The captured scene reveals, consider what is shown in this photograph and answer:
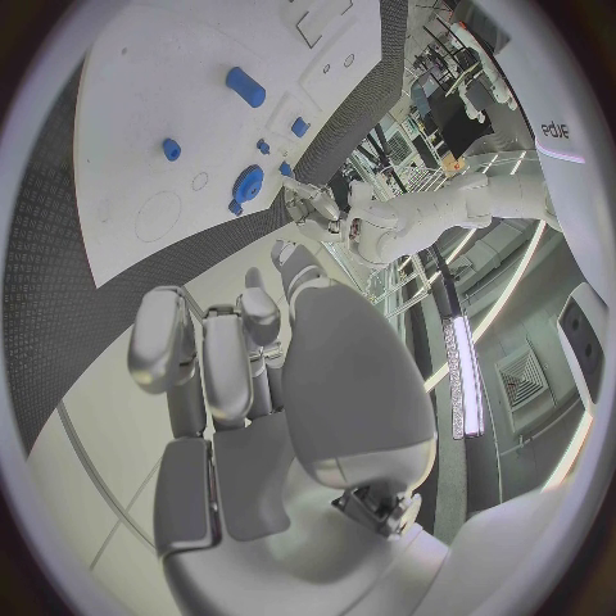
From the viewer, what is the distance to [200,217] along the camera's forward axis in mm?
231

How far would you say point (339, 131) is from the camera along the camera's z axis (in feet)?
1.175

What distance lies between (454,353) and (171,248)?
83.8 cm

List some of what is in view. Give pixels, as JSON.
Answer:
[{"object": "board", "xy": [154, 116]}]

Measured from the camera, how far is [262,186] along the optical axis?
1.047 ft

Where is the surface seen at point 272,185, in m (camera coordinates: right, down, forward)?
(-0.065, -0.221, 0.350)

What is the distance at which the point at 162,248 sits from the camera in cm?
19.9

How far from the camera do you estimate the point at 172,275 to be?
0.272 metres

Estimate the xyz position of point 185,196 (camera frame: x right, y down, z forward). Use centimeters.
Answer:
(-14.8, -11.4, 17.4)

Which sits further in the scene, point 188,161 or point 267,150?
point 267,150

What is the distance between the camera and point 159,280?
243 millimetres

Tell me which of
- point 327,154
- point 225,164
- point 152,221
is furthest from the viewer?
point 327,154

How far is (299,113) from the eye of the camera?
0.663 ft

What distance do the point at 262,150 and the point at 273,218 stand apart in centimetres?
33.4

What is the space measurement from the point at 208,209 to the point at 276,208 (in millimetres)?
284

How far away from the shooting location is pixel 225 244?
387 mm

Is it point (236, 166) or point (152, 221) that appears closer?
point (152, 221)

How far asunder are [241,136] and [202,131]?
64 millimetres
